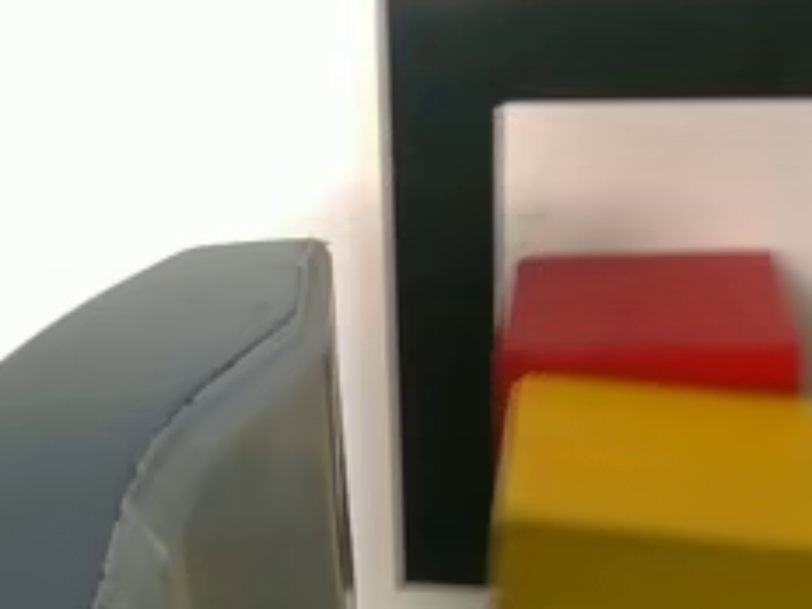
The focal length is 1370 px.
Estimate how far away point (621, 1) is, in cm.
20.3
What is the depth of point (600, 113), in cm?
21.0
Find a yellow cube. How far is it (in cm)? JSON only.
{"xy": [684, 540], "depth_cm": 15.0}
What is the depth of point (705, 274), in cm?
20.6
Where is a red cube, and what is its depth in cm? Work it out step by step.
Pixel: (677, 320)
Opposite edges: (497, 351), (787, 306)
Apparent size = sqrt((787 - 497)^2 + (351 - 306)^2) = 293 px
Physical size ≈ 4.3 cm
Depth = focal length * physical size / apparent size = 1370 * 4.3 / 293 = 20.1 cm
